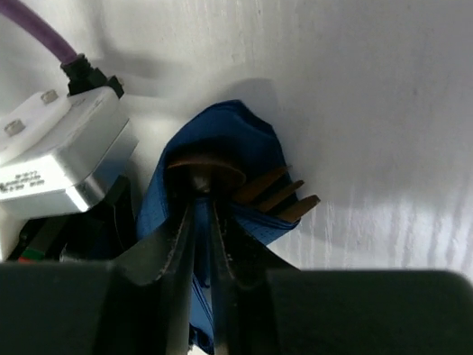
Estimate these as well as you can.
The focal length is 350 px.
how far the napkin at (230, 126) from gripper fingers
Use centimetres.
roughly 4.2 cm

